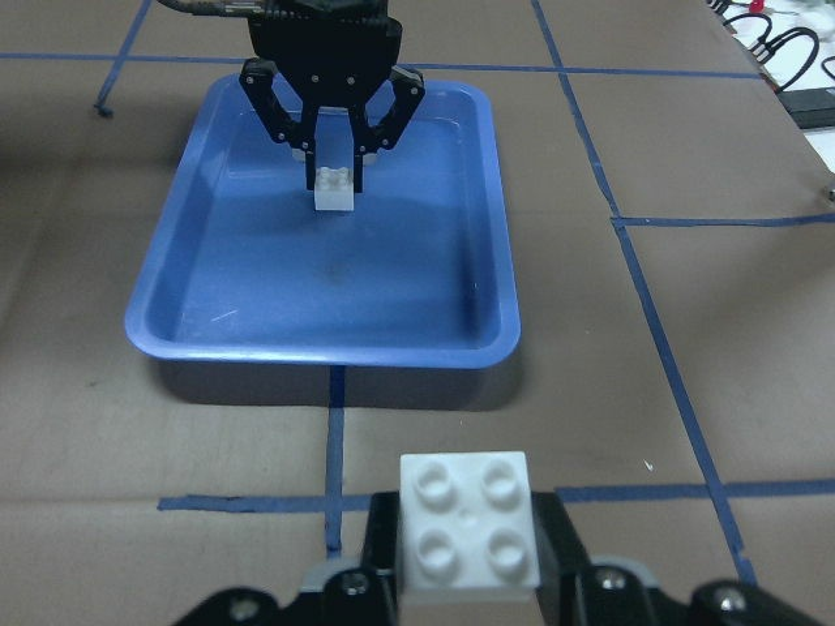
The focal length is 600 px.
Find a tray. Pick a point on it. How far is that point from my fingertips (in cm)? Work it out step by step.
Where the fingertips would meet: at (466, 535), depth ~ 16.0 cm
Tray: at (253, 277), depth ~ 46.9 cm
Ahead = object depth - fingertip depth = 46.9 - 16.0 = 30.9 cm
Right of the fingertips ~ -14.4 cm
Down from the fingertips ~ -8.5 cm
Distance = sqrt(ahead**2 + right**2 + down**2) = sqrt(30.9**2 + (-14.4)**2 + (-8.5)**2) = 35.1 cm
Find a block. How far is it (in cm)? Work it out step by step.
Position in the image: (467, 541)
Opposite edges: (466, 454), (470, 601)
Size in the image = sqrt((470 - 466)**2 + (601 - 454)**2) = 147 px
Actual size ~ 3.3 cm
Distance = focal length * actual size / size in the image = 600 * 3.3 / 147 = 13.5 cm
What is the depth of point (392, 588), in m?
0.12
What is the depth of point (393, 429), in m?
0.39
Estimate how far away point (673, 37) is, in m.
0.76
